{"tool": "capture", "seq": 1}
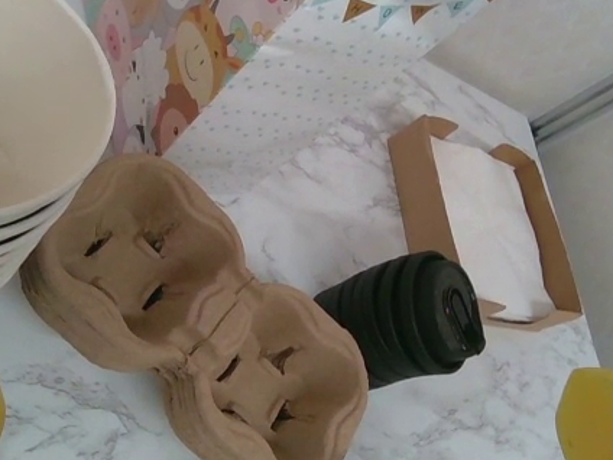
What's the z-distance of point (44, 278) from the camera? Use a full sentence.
The camera is separated from point (44, 278) by 26.9 cm.

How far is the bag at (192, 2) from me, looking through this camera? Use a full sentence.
Judging by eye, the bag at (192, 2) is 31.8 cm from the camera.

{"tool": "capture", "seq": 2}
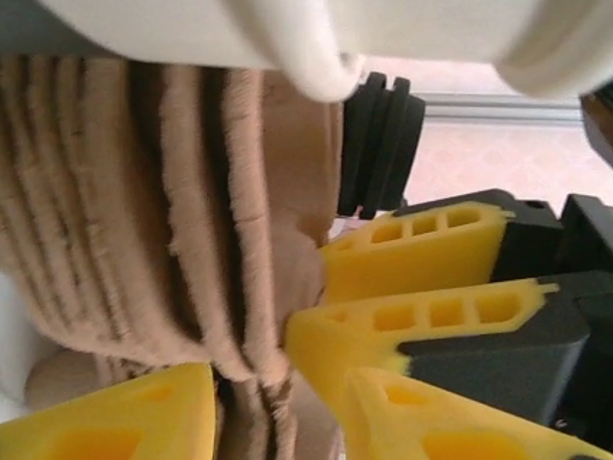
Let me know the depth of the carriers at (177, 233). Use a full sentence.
In camera coordinates, the carriers at (177, 233) have a depth of 9.5 cm.

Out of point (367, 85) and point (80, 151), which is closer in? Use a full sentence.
Looking at point (367, 85) and point (80, 151), the camera sits closer to point (80, 151).

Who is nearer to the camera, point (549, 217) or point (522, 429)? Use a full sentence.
Looking at point (549, 217) and point (522, 429), what sits nearer the lens is point (522, 429).

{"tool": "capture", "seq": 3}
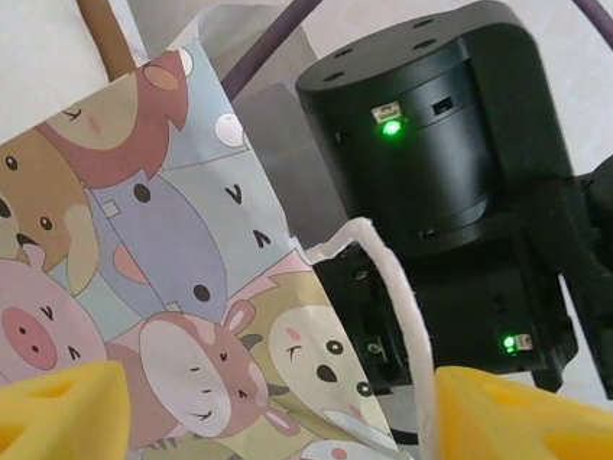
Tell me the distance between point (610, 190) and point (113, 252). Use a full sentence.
Between point (610, 190) and point (113, 252), the distance is 16.6 cm.

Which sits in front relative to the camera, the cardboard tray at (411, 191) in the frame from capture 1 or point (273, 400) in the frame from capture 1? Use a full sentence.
For the cardboard tray at (411, 191) in the frame from capture 1 versus point (273, 400) in the frame from capture 1, closer to the camera is point (273, 400) in the frame from capture 1.

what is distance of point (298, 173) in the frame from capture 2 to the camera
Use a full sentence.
The z-distance from the camera to point (298, 173) in the frame from capture 2 is 18.0 cm.

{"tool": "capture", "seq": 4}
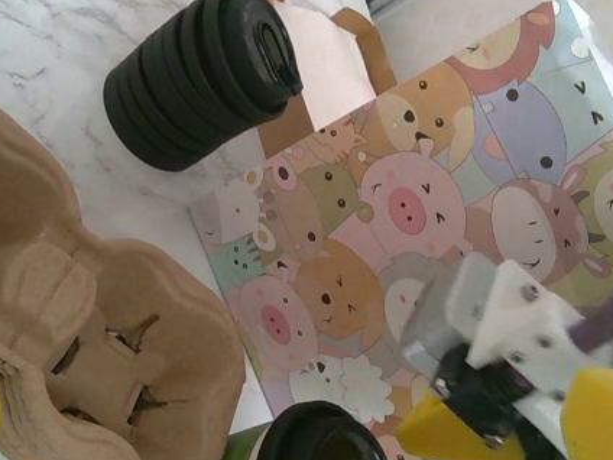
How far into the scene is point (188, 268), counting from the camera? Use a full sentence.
The depth at point (188, 268) is 38.9 cm.

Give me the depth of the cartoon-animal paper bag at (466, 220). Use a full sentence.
The camera sees the cartoon-animal paper bag at (466, 220) at a depth of 29.9 cm.

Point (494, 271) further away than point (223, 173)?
no

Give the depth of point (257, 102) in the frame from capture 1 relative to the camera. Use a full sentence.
Point (257, 102) in the frame from capture 1 is at a depth of 33.6 cm.

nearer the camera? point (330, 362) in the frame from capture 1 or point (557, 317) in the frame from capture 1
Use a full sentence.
Looking at point (330, 362) in the frame from capture 1 and point (557, 317) in the frame from capture 1, what sits nearer the lens is point (330, 362) in the frame from capture 1.

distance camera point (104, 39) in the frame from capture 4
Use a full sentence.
The depth of point (104, 39) in the frame from capture 4 is 40.0 cm.

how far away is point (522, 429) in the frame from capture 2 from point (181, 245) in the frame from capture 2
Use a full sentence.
The estimated distance from point (522, 429) in the frame from capture 2 to point (181, 245) in the frame from capture 2 is 5.8 cm.

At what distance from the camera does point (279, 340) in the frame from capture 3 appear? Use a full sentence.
Point (279, 340) in the frame from capture 3 sits 17.6 cm from the camera.

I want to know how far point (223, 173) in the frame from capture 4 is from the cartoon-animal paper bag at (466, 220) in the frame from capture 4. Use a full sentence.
Going straight from point (223, 173) in the frame from capture 4 to the cartoon-animal paper bag at (466, 220) in the frame from capture 4 covers 21.8 cm.

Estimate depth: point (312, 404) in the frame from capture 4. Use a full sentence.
Looking through the camera, point (312, 404) in the frame from capture 4 is about 27.0 cm away.

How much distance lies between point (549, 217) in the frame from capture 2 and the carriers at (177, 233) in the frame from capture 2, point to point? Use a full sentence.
The straight-line distance between point (549, 217) in the frame from capture 2 and the carriers at (177, 233) in the frame from capture 2 is 12.2 cm.

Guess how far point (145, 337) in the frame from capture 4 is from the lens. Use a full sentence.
Along the camera's viewing axis, point (145, 337) in the frame from capture 4 is 28.8 cm out.

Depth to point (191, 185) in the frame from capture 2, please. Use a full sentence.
The picture puts point (191, 185) in the frame from capture 2 at a depth of 8.9 cm.

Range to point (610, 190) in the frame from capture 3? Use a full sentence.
From where the picture was taken, point (610, 190) in the frame from capture 3 is about 19.5 cm away.

